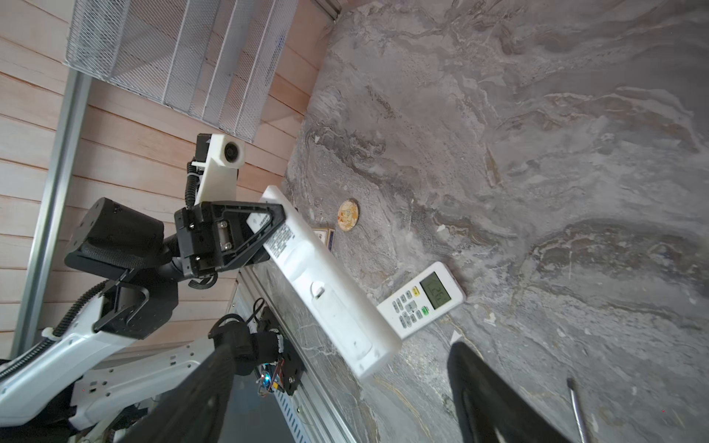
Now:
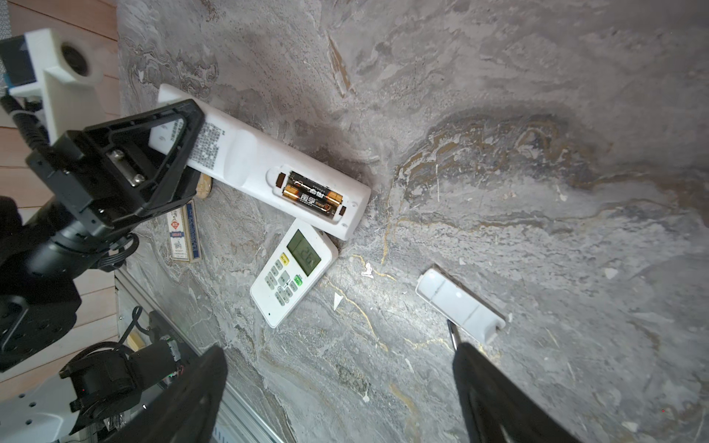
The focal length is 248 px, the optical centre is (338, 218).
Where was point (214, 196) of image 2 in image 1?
[355, 231]
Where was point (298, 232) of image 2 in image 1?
[434, 273]
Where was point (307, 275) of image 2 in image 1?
[434, 308]
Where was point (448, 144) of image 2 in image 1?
[584, 239]
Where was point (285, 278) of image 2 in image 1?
[412, 306]
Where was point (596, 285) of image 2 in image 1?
out of view
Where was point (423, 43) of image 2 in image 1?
[568, 167]
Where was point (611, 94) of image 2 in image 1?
out of view
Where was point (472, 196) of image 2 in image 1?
[602, 282]
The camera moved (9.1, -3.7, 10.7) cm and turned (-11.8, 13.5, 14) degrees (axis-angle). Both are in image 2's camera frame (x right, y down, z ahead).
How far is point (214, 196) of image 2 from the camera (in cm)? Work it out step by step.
Same point in image 1: (355, 231)
Lens distortion: small
Without the rotation = (355, 231) rotated by (11.8, -13.5, -14) degrees = (293, 182)
Shift in x = 293 - 214 = 79 px
Pixels from centre = 293 - 338 = -45 px
Depth = (focal length · move right - pixels from centre · move ahead) / shift = (248 · 9.1 - (-45) · 10.7) / 79 = (2256.8 - (-481.5)) / 79 = 2738.3 / 79 = 34.7 cm
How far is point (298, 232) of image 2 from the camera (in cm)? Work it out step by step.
Same point in image 1: (434, 273)
Lens distortion: small
Without the rotation = (434, 273) rotated by (11.8, -13.5, -14) degrees = (374, 204)
Shift in x = 374 - 298 = 76 px
Pixels from centre = 374 - 338 = 36 px
Depth = (focal length · move right - pixels from centre · move ahead) / shift = (248 · 9.1 - 36 · 10.7) / 76 = (2256.8 - 385.2) / 76 = 1871.6 / 76 = 24.6 cm
